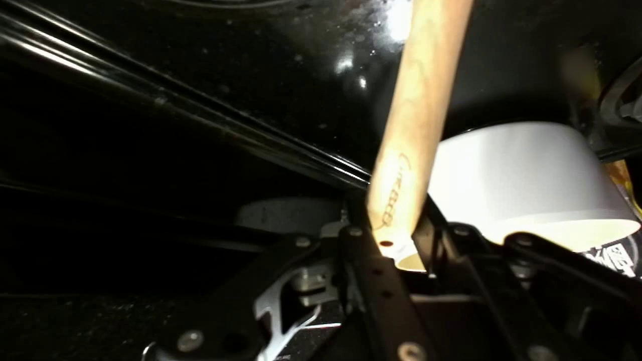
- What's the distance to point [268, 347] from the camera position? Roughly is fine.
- Its depth is about 0.09 m.
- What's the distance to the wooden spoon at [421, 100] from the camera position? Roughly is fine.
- Its depth is about 0.14 m.
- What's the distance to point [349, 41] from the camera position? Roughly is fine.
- Its depth is about 0.26 m.
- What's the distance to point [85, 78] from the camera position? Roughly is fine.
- Its depth is about 0.23 m.
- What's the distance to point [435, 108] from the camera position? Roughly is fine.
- Its depth is about 0.14 m.
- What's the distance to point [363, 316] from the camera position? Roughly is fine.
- Its depth is about 0.09 m.
